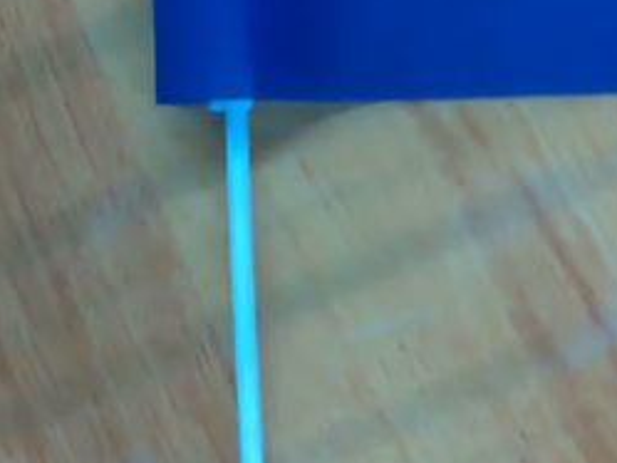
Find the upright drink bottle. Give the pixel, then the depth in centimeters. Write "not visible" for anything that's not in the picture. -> not visible
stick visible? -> yes
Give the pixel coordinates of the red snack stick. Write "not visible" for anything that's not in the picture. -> not visible
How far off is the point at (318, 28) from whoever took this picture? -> 28.3 cm
